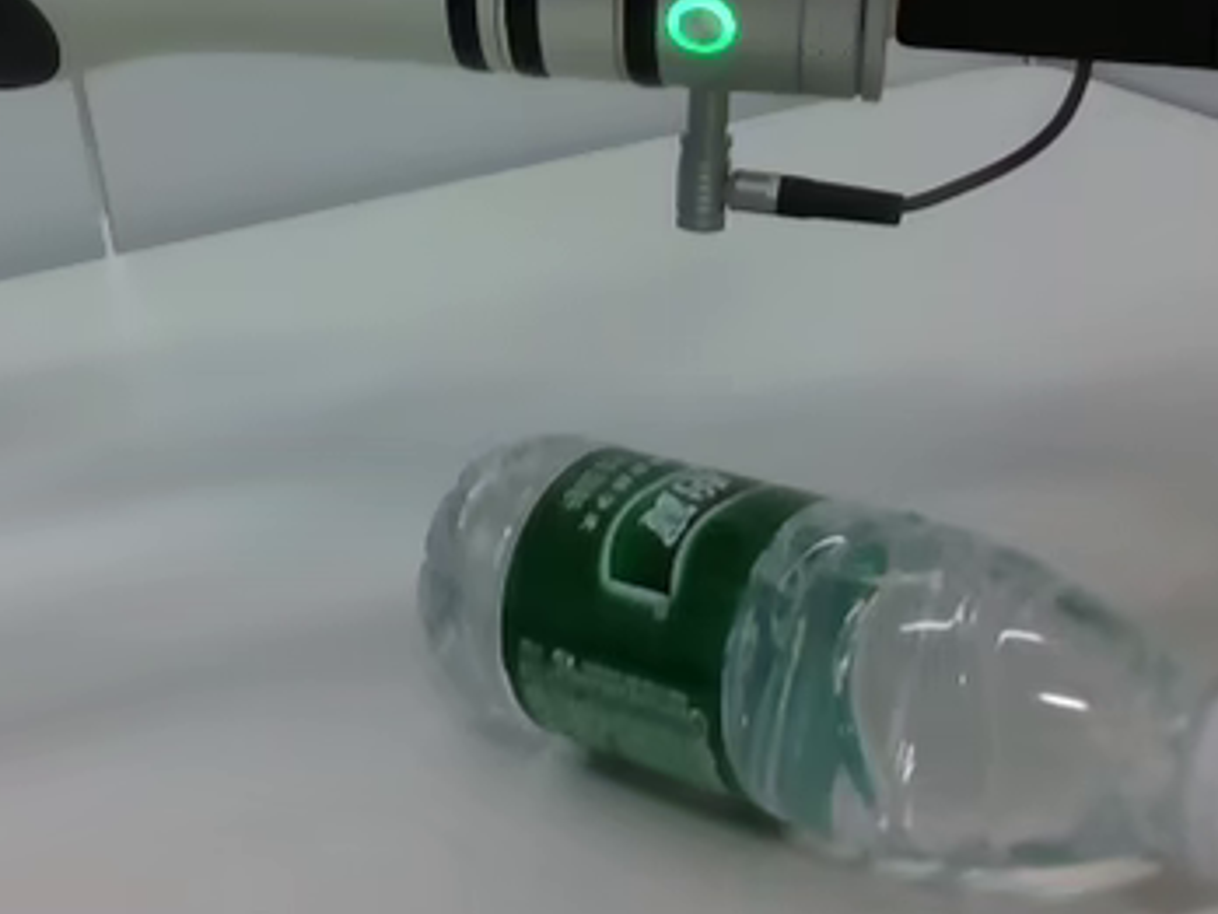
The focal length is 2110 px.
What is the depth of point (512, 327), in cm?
68.5
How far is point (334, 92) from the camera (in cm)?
84.4
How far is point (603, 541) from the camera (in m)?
0.404
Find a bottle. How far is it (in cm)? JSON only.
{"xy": [838, 677], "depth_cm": 36.6}
